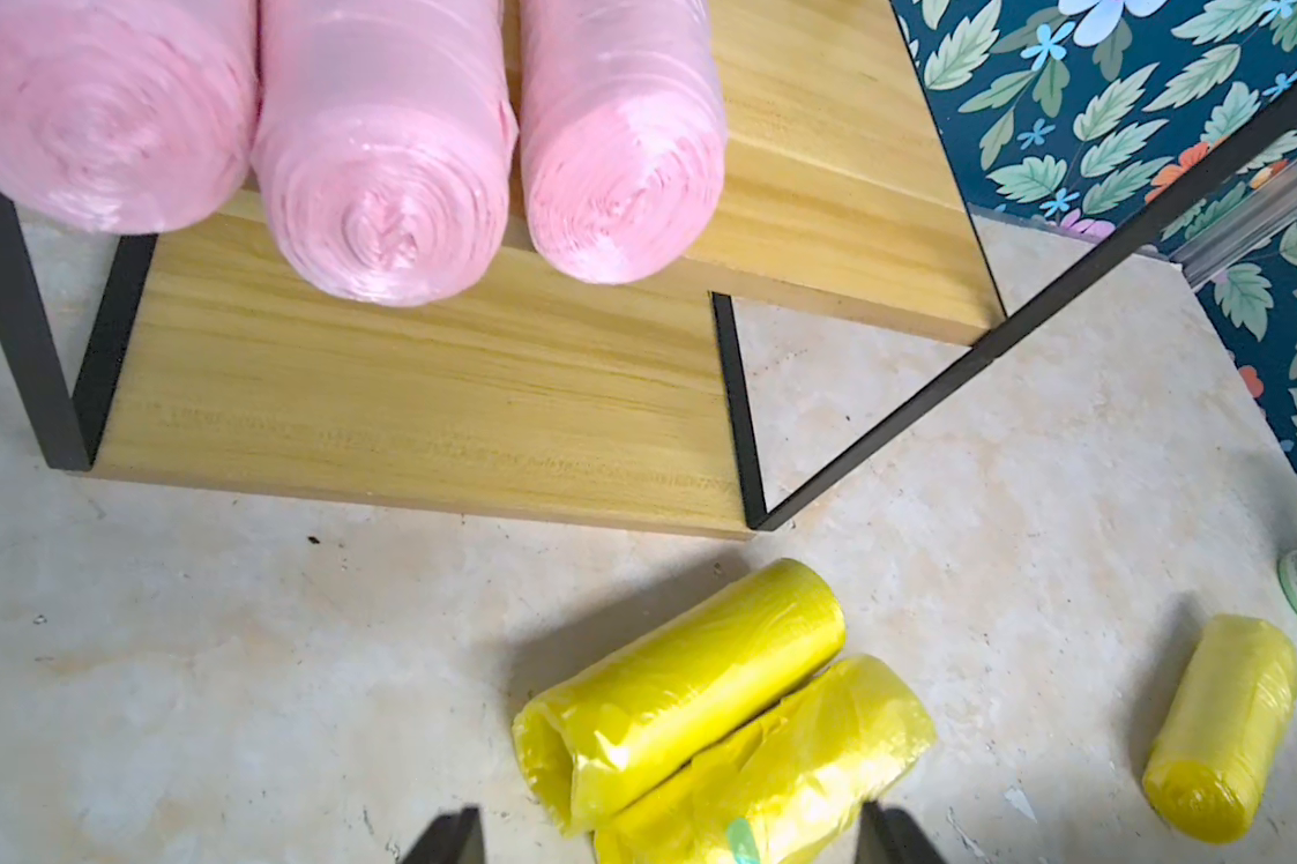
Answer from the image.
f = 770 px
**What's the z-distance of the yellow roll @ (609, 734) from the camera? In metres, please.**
0.273

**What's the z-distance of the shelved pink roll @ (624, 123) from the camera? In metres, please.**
0.158

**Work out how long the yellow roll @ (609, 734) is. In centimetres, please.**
14.5

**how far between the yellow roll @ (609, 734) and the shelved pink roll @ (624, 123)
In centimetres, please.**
19.9

